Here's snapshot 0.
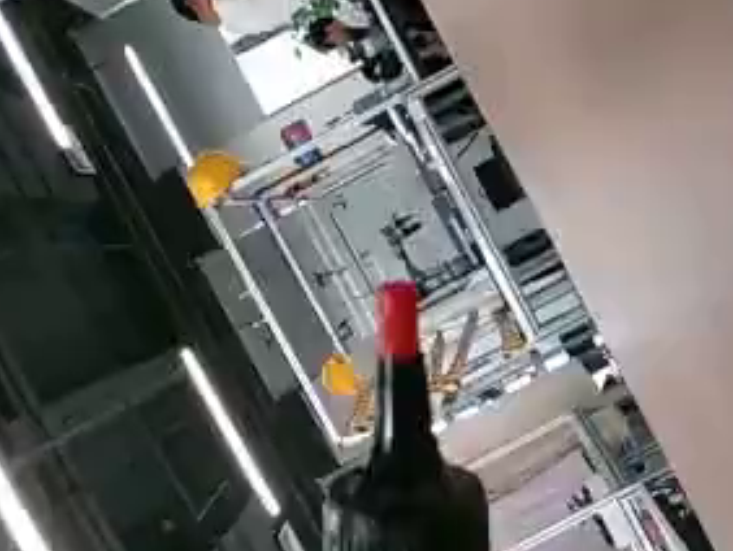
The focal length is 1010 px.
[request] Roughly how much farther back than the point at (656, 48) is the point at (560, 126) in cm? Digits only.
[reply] 32.9
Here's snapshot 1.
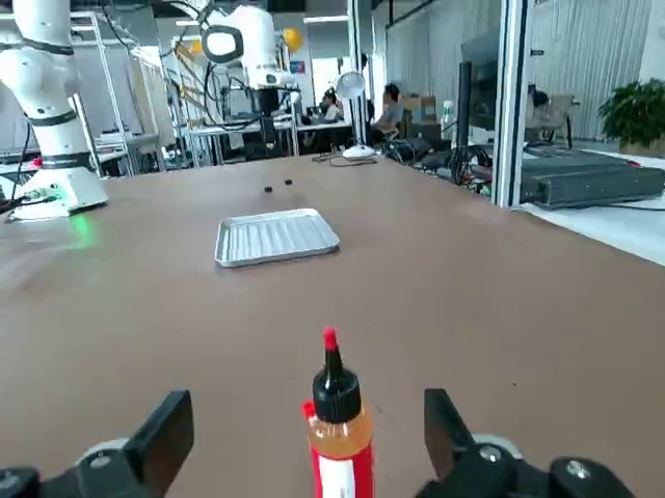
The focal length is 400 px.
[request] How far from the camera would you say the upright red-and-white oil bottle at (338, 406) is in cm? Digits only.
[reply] 18.4
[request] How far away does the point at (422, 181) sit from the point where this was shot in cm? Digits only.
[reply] 112.2
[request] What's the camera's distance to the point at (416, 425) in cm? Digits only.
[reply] 29.2
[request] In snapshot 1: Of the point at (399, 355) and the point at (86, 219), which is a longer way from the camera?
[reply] point at (86, 219)
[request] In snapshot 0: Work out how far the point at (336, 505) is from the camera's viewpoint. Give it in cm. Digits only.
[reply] 13.1
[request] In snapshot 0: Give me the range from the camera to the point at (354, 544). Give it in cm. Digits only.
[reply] 12.8
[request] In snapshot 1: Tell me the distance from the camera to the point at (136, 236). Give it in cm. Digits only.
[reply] 81.8
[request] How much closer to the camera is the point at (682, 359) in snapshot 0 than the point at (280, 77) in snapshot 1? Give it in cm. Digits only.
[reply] 24.0
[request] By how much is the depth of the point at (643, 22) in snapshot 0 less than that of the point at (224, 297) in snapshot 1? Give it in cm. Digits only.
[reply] 15.9
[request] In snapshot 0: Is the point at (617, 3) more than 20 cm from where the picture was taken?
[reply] yes
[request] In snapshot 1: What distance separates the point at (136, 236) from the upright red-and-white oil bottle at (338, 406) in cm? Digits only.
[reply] 75.9
